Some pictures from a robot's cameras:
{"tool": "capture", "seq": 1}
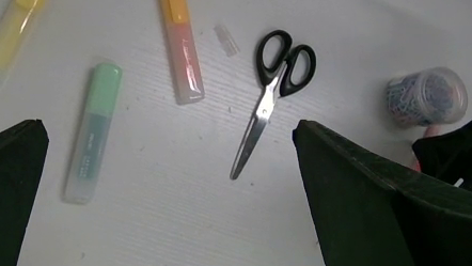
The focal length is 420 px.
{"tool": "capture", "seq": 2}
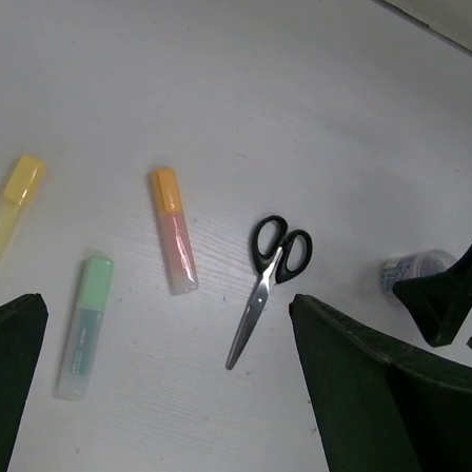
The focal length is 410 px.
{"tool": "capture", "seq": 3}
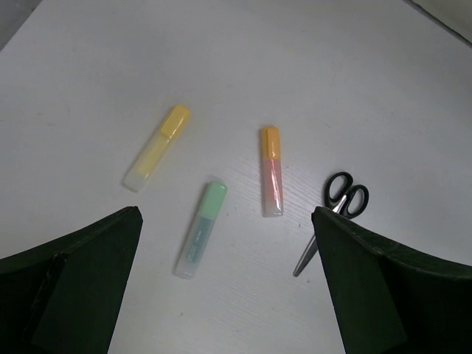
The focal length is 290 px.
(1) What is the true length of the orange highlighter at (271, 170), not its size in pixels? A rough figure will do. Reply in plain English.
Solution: About 0.12m.
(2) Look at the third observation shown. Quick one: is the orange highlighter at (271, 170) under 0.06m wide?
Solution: Yes.
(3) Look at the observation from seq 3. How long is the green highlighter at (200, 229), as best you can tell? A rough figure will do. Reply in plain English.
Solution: Probably 0.12m.
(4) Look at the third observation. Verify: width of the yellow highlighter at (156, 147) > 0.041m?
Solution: No.
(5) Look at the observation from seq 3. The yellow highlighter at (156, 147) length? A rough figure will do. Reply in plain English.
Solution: Somewhere around 0.12m.
